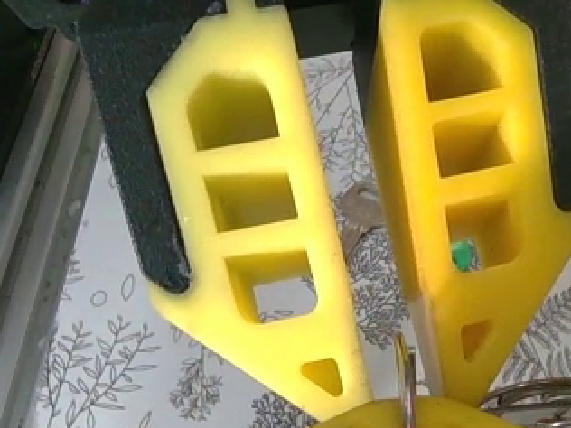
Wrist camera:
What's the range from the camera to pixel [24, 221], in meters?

roughly 0.320 meters

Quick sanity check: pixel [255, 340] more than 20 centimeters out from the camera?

no

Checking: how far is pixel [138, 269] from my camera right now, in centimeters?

roughly 29.8 centimeters

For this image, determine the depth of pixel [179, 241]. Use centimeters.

roughly 9.6 centimeters

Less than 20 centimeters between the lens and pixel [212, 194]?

yes

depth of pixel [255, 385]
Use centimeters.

roughly 26.7 centimeters

